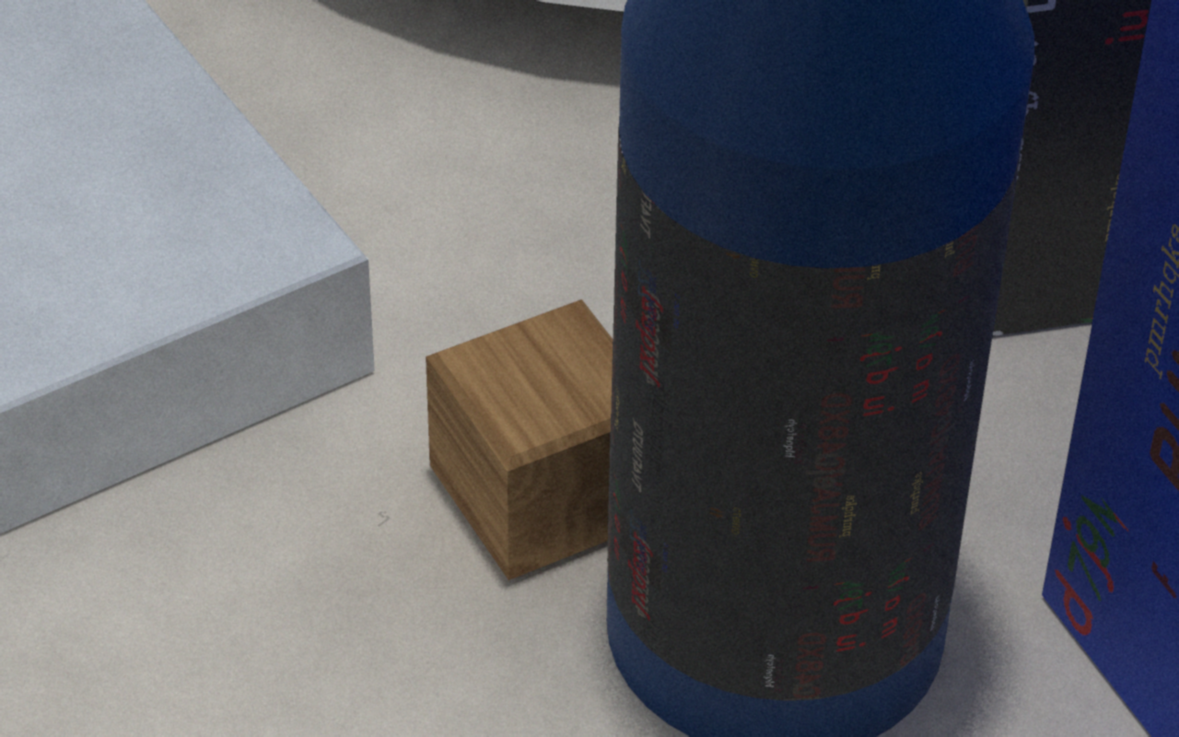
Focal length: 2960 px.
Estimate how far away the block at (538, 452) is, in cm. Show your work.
Real size ≈ 4.0 cm
Opposite edges: (494, 330), (576, 553)
Apparent size = sqrt((576 - 494)^2 + (553 - 330)^2) = 238 px
Depth = focal length * real size / apparent size = 2960 * 4.0 / 238 = 49.7 cm
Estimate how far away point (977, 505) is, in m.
0.515
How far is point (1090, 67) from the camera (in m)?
0.501
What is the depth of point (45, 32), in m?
0.557
